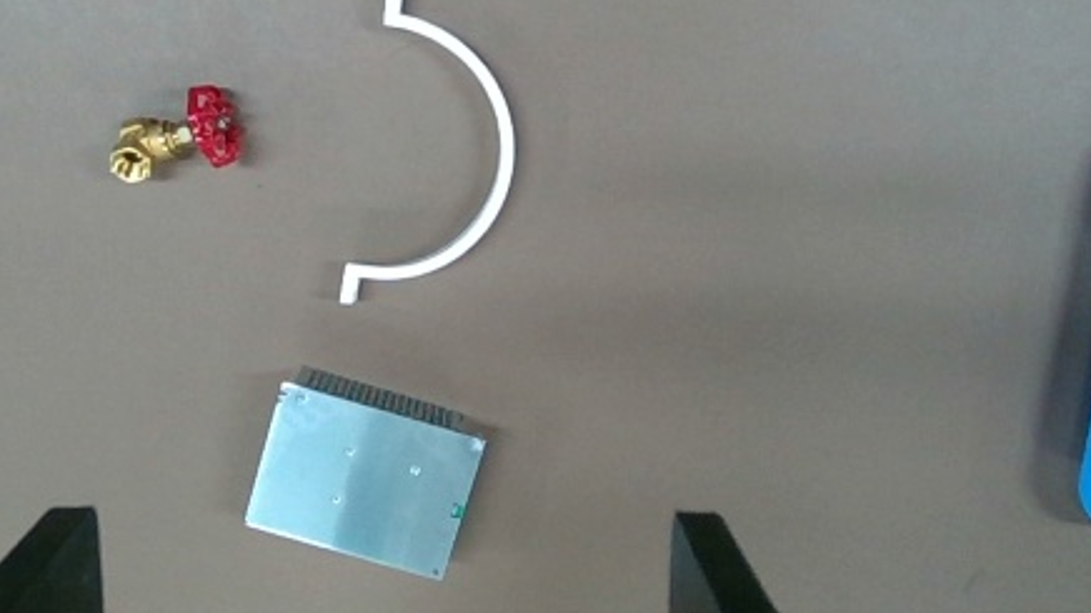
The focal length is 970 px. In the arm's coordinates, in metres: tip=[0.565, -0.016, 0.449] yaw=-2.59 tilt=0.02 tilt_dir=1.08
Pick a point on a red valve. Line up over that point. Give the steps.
Red valve: at (213, 113)
Spot straight below the gripper: (441, 227)
Offset right in the image ≈ -0.131 m
Offset up in the image ≈ 0.075 m
Image right, in the arm's axes = (cos(yaw), sin(yaw)) = (cos(-2.59), sin(-2.59)) = (-0.852, -0.524)
Image up, in the arm's axes = (-sin(yaw), cos(yaw)) = (0.524, -0.852)
Move = offset right × image right + offset up × image up = -0.131 × (-0.852, -0.524) + 0.075 × (0.524, -0.852) = (0.151, 0.005) m
Goal = tip + move = (0.565, -0.016) + (0.151, 0.005) = (0.716, -0.011) m
Length of the move = √(0.151² + 0.005²) = 0.151 m
Lined up before moving (within 0.02 m)? 0.151 ≥ 0.02, so no
